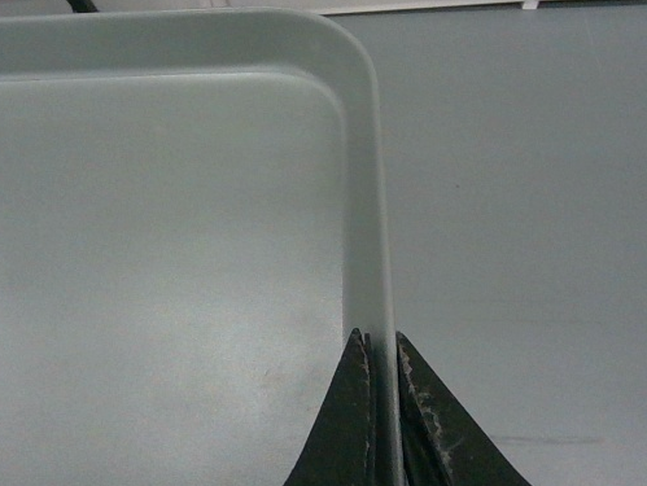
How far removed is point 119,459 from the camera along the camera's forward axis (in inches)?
3.91

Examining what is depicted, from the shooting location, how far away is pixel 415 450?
74mm

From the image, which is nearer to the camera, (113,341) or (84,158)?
(113,341)

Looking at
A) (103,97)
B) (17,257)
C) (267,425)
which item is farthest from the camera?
(103,97)

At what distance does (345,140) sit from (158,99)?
5.6 centimetres

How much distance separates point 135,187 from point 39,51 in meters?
0.054

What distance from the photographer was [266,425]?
0.101 metres

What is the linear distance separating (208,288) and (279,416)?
3.3 centimetres

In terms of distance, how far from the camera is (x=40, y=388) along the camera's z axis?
107mm

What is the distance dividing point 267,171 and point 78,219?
4.8 centimetres

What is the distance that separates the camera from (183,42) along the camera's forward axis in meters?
0.143

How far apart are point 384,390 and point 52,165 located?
107 millimetres

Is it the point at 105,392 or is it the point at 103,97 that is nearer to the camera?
the point at 105,392

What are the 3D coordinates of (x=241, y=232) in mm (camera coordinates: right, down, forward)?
(-19, -3, 124)

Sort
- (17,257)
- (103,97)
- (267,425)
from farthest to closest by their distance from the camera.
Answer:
1. (103,97)
2. (17,257)
3. (267,425)

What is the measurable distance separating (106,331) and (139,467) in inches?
1.18

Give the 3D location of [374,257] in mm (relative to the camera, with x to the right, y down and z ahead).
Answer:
(10, 3, 101)

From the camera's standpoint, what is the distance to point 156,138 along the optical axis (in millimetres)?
140

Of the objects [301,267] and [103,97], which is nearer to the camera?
[301,267]

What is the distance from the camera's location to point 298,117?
0.462 feet

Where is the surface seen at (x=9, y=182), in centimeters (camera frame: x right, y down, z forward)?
(-8.2, -1.6, 13.5)

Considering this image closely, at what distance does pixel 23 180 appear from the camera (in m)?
0.135

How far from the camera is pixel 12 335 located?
11.3 cm
